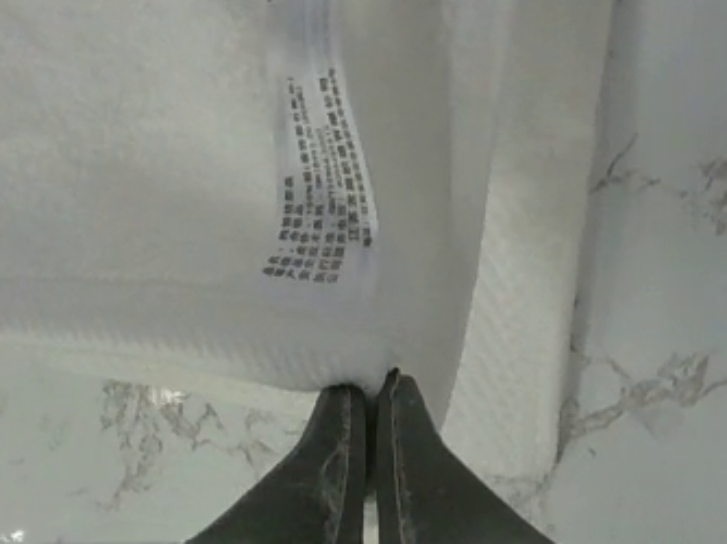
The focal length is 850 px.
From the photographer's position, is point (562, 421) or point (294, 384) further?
point (562, 421)

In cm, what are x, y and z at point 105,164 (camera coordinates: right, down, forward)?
(-7.3, -3.1, 24.4)

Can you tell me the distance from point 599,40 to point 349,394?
0.106 metres

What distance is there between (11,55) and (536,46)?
15.0cm

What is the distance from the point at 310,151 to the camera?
0.520 feet

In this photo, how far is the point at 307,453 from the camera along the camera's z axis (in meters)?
0.106

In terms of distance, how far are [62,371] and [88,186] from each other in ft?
0.231

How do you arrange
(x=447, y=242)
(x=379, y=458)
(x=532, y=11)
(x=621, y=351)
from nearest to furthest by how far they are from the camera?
(x=379, y=458) → (x=447, y=242) → (x=532, y=11) → (x=621, y=351)

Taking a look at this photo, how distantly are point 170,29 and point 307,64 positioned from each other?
8.3 centimetres

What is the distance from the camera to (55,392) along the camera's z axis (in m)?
0.288

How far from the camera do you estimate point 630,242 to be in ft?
0.660

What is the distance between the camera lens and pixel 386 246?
153 mm

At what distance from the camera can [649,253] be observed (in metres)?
0.200

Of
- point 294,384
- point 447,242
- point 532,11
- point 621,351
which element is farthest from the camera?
point 621,351

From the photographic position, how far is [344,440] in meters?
0.111

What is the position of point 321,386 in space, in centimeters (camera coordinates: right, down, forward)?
(-0.7, 1.9, 14.1)

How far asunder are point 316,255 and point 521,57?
0.240 feet

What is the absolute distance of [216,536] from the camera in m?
0.082

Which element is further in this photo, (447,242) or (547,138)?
(547,138)

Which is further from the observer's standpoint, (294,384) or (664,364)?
(664,364)

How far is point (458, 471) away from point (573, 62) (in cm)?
12.1

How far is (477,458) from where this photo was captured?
0.234 metres

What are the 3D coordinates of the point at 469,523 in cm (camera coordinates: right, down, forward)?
(1.0, 2.5, 8.3)
